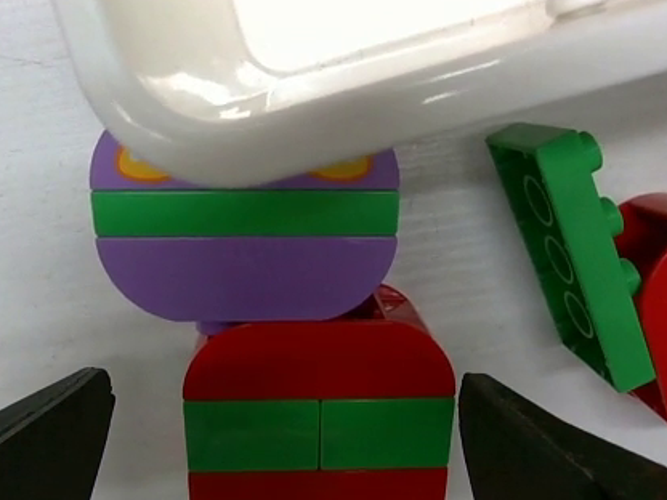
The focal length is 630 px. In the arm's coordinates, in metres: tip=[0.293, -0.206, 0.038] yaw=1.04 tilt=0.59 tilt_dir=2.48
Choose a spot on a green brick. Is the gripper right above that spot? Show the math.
Green brick: pixel (236, 436)
Spot straight below the gripper: (281, 386)
Offset right in the image ≈ -0.011 m
Offset up in the image ≈ -0.011 m
Image right, in the arm's axes = (cos(yaw), sin(yaw)) = (cos(1.04), sin(1.04)) = (0.506, 0.862)
Image up, in the arm's axes = (-sin(yaw), cos(yaw)) = (-0.862, 0.506)
Move = offset right × image right + offset up × image up = -0.011 × (0.506, 0.862) + (-0.011) × (-0.862, 0.506) = (0.004, -0.015) m
Goal = tip + move = (0.293, -0.206) + (0.004, -0.015) = (0.297, -0.221) m
Length of the move = √(0.004² + (-0.015)²) = 0.016 m
Lined up (within 0.02 m)? 0.016 < 0.02, so yes
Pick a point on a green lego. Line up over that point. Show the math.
Green lego: pixel (545, 165)
Spot straight below the gripper: (281, 386)
Offset right in the image ≈ 0.055 m
Offset up in the image ≈ 0.051 m
Image right, in the arm's axes = (cos(yaw), sin(yaw)) = (cos(1.04), sin(1.04)) = (0.506, 0.862)
Image up, in the arm's axes = (-sin(yaw), cos(yaw)) = (-0.862, 0.506)
Move = offset right × image right + offset up × image up = 0.055 × (0.506, 0.862) + 0.051 × (-0.862, 0.506) = (-0.016, 0.073) m
Goal = tip + move = (0.293, -0.206) + (-0.016, 0.073) = (0.277, -0.133) m
Length of the move = √((-0.016)² + 0.073²) = 0.075 m
Lined up to begin with (within 0.02 m)? 0.075 ≥ 0.02, so no
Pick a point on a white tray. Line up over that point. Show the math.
White tray: pixel (246, 53)
Spot straight below the gripper: (281, 386)
Offset right in the image ≈ -0.007 m
Offset up in the image ≈ 0.075 m
Image right, in the arm's axes = (cos(yaw), sin(yaw)) = (cos(1.04), sin(1.04)) = (0.506, 0.862)
Image up, in the arm's axes = (-sin(yaw), cos(yaw)) = (-0.862, 0.506)
Move = offset right × image right + offset up × image up = -0.007 × (0.506, 0.862) + 0.075 × (-0.862, 0.506) = (-0.068, 0.032) m
Goal = tip + move = (0.293, -0.206) + (-0.068, 0.032) = (0.225, -0.174) m
Length of the move = √((-0.068)² + 0.032²) = 0.075 m
Lined up to begin with (within 0.02 m)? 0.075 ≥ 0.02, so no
